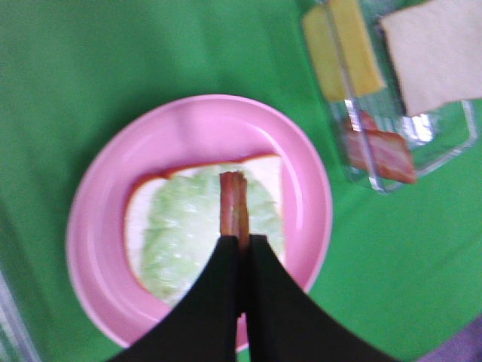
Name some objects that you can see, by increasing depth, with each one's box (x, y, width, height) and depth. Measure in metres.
- yellow cheese slice: [302, 0, 83, 101], 0.293 m
- pink plate: [67, 94, 265, 253], 0.301 m
- white bread slice: [124, 155, 160, 150], 0.312 m
- white bread slice: [381, 0, 101, 116], 0.347 m
- clear plastic container: [326, 0, 152, 193], 0.416 m

